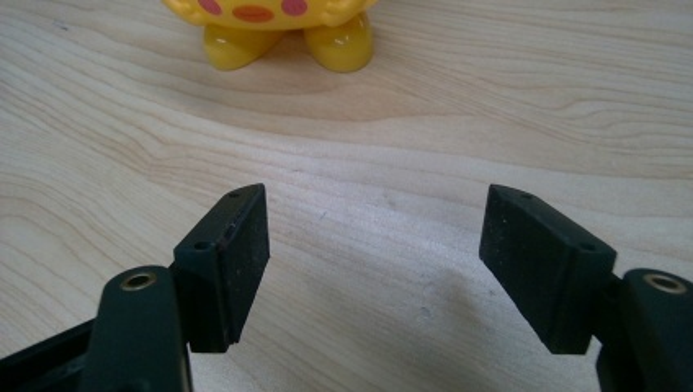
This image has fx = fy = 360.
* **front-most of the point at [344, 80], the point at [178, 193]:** The point at [178, 193]
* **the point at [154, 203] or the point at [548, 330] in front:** The point at [548, 330]
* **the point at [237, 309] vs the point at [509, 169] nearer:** The point at [237, 309]
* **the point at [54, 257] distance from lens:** 140mm
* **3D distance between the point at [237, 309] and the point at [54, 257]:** 112mm
